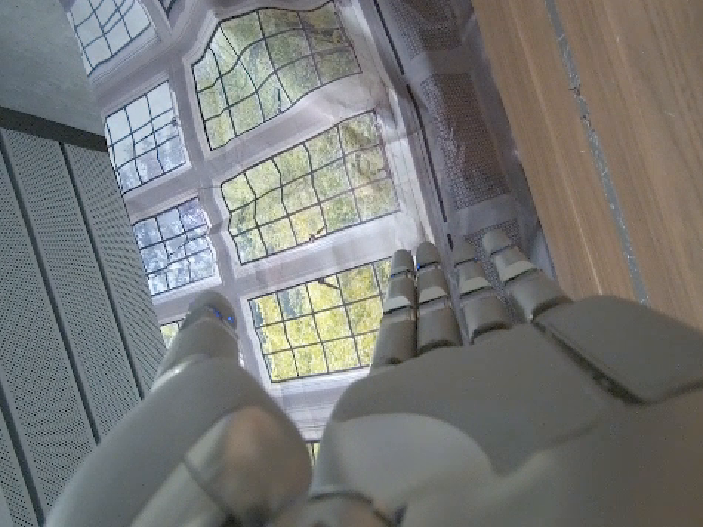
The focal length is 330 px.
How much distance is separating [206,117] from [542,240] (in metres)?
0.671

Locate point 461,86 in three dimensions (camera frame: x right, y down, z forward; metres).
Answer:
(0.188, -0.275, 0.548)

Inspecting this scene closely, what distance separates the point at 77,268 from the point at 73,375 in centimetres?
37.4

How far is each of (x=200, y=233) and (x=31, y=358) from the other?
913 millimetres

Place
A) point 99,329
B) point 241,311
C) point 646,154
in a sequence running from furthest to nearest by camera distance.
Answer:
point 99,329
point 241,311
point 646,154

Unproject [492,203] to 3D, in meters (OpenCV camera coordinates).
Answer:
(0.235, -0.091, 0.528)

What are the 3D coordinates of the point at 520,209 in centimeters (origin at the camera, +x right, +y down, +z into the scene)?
(28.7, -8.4, 53.3)

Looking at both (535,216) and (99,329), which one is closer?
(535,216)

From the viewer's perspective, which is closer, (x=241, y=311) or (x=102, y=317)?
(x=241, y=311)

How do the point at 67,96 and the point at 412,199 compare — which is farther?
the point at 67,96

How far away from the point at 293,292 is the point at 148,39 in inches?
23.05

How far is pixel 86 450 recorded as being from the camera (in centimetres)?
121.4

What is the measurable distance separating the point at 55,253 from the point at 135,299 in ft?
1.031

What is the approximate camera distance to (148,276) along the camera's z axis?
2.620 ft

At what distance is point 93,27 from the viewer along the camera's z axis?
81.0 centimetres

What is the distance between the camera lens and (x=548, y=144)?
1.307ft

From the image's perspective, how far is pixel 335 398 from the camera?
615 mm

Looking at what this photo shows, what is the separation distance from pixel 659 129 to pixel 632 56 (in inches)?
1.92

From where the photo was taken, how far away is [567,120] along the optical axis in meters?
0.326

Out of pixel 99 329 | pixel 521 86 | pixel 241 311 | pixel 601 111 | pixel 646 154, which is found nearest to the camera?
pixel 646 154

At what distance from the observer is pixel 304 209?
61.2 cm

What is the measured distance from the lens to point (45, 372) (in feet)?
3.910

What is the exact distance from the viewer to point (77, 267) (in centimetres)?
138.6
